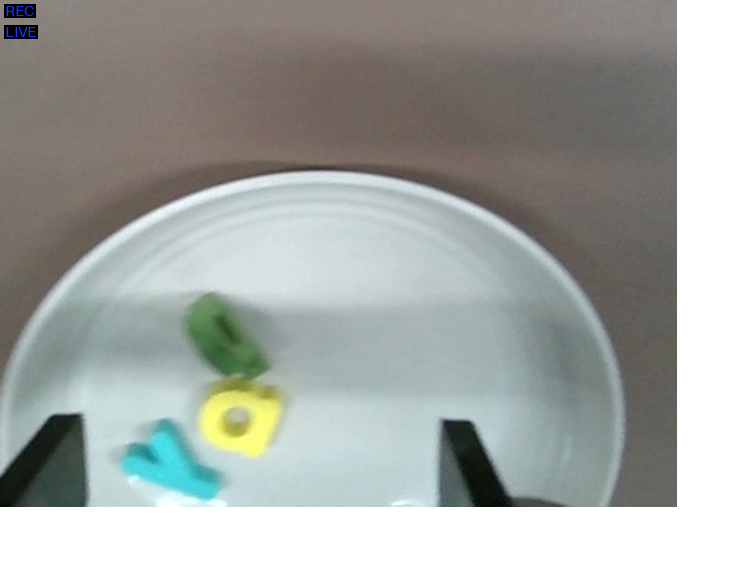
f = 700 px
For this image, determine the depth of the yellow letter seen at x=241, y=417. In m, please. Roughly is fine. approx. 0.24 m
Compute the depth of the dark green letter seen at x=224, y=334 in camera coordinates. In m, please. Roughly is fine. approx. 0.23 m
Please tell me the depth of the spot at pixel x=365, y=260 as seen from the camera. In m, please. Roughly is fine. approx. 0.22 m
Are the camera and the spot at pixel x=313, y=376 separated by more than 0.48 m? no
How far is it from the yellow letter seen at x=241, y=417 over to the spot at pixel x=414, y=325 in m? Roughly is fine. approx. 0.07 m
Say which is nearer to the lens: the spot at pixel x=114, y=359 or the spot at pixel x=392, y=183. the spot at pixel x=392, y=183
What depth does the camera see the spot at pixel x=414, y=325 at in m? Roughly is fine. approx. 0.24 m
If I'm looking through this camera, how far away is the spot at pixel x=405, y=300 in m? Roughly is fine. approx. 0.23 m
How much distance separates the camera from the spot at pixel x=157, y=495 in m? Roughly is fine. approx. 0.25 m
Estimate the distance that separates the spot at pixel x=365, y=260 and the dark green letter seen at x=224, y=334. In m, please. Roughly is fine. approx. 0.05 m
